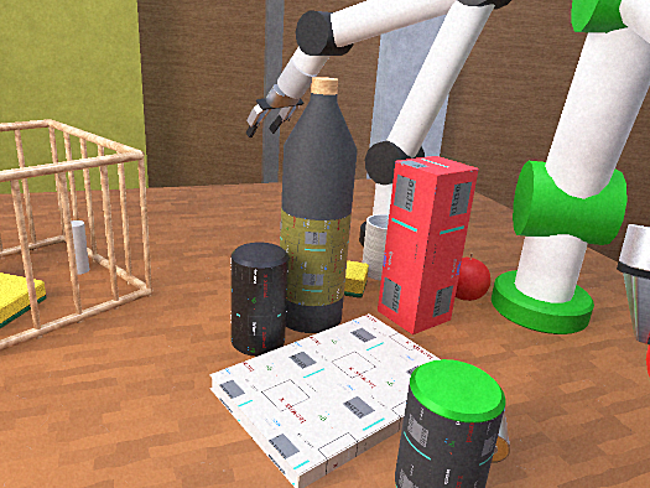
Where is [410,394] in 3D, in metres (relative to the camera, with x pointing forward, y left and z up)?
(0.411, -0.067, -0.118)

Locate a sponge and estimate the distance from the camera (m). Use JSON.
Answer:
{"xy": [0, 305], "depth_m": 0.621}

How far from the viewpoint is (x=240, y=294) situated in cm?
57.9

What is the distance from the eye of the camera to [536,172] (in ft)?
2.180

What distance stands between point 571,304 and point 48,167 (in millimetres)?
679

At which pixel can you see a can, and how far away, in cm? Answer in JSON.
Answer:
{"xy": [259, 297], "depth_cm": 57.5}

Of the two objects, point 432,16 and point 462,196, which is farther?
point 432,16

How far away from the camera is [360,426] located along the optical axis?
49.1 cm

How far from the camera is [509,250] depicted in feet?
3.175

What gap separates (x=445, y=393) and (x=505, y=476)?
0.453 feet

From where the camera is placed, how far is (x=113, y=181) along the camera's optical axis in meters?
2.709

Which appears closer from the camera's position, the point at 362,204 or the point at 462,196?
the point at 462,196

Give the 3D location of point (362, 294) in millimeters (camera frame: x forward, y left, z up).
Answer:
(759, -54, -73)

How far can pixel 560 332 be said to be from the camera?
0.700 metres

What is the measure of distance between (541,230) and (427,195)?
0.179m

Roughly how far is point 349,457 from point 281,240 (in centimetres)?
27.2

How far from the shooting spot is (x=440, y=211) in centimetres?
61.9

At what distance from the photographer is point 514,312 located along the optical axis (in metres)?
0.717

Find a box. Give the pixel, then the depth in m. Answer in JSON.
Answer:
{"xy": [425, 240], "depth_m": 0.628}
